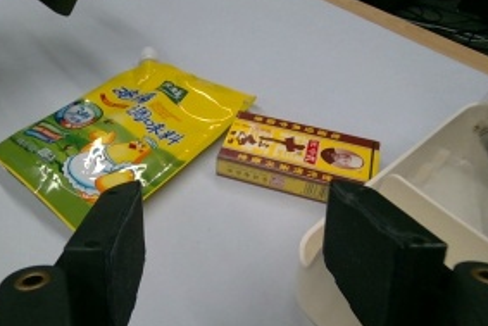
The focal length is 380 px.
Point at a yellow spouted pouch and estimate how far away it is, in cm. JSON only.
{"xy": [126, 135], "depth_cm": 32.0}
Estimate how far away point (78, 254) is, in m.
0.07
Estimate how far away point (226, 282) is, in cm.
25.3
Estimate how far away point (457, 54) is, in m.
0.45
